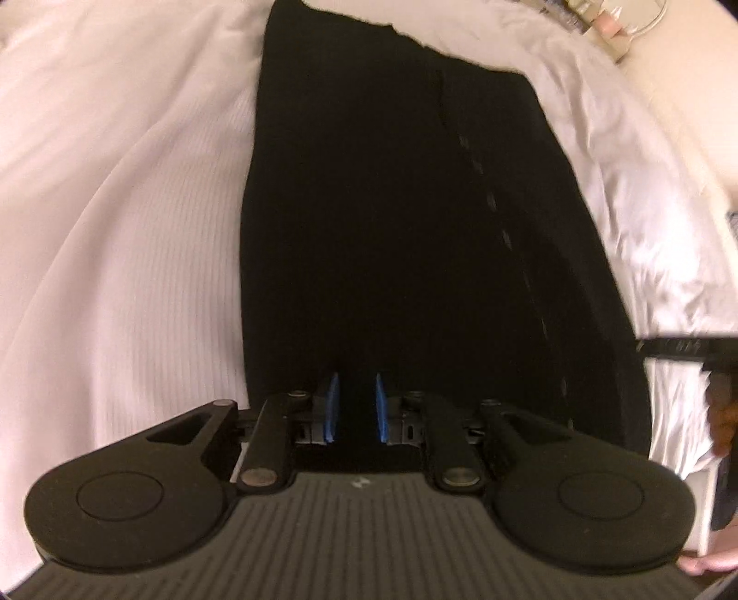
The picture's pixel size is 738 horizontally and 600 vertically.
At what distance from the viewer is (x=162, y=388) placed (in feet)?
0.39

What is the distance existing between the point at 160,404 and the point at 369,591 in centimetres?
11.5

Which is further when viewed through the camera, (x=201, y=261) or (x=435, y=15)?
(x=435, y=15)

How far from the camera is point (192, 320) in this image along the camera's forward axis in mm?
134

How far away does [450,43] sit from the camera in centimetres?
37.2

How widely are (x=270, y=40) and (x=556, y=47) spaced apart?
0.73m

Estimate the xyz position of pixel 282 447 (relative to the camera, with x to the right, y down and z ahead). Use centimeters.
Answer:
(-1.8, 3.4, 7.1)

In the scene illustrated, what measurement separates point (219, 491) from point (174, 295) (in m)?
0.10

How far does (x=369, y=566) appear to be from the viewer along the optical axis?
0.04 metres

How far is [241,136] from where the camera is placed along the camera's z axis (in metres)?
0.18

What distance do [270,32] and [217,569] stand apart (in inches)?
13.79

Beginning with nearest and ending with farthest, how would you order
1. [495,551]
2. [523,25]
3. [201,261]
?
[495,551], [201,261], [523,25]

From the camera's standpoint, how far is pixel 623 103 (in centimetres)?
48.3

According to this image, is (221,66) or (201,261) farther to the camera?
(221,66)

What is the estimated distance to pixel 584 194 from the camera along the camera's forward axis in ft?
1.19

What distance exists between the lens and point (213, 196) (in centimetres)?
15.9

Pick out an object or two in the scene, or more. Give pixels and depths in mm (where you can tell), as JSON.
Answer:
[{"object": "white bed sheet", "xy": [125, 240], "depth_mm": 132}, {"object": "black bar", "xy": [678, 346]}]

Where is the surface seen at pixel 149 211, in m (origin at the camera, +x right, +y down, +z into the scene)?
(-0.104, -0.042, 0.142)
